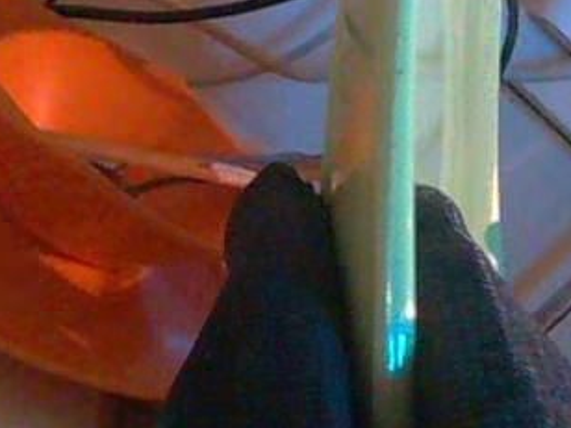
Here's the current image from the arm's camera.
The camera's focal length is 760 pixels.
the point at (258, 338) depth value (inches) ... 2.5
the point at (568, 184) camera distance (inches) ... 20.6
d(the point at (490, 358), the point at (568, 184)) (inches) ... 19.5
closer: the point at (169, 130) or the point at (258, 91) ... point at (169, 130)
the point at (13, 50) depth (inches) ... 13.9
